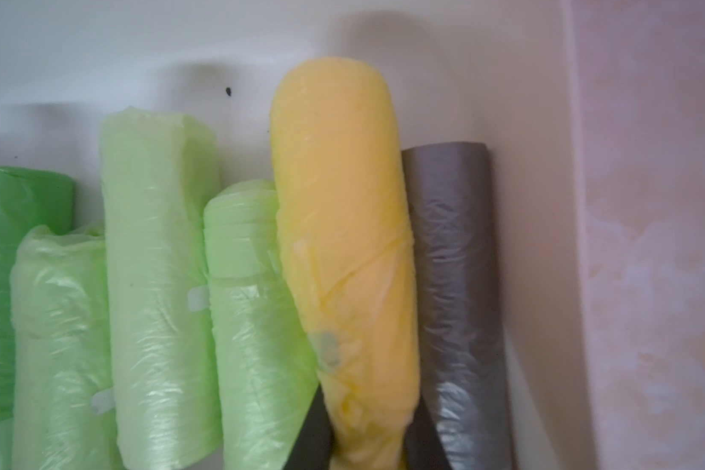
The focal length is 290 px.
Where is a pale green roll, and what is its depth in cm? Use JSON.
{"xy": [159, 150], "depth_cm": 11.4}
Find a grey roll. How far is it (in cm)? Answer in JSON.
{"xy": [448, 175], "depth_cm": 11.1}
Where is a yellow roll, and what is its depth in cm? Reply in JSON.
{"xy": [343, 221], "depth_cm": 7.6}
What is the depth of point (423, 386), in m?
0.108
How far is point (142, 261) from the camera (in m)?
0.111
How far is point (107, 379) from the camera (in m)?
0.122
